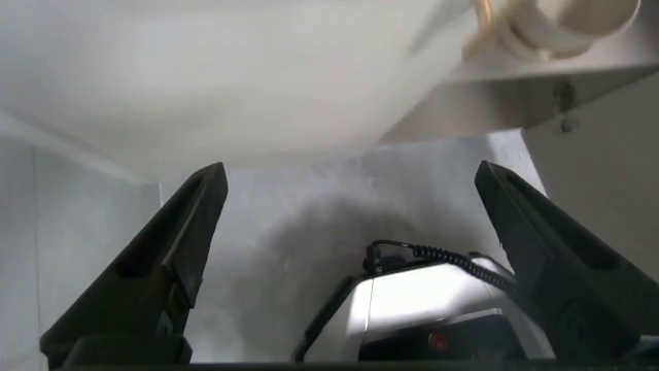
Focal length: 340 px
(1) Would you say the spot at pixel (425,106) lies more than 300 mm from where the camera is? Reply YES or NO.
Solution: YES
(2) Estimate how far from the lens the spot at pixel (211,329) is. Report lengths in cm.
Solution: 69.1 cm
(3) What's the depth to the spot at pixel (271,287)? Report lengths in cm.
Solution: 71.8 cm
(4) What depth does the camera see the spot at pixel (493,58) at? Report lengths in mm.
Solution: 414 mm
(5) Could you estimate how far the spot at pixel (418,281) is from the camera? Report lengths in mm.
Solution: 537 mm
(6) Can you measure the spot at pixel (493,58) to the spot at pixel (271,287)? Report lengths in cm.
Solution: 58.2 cm
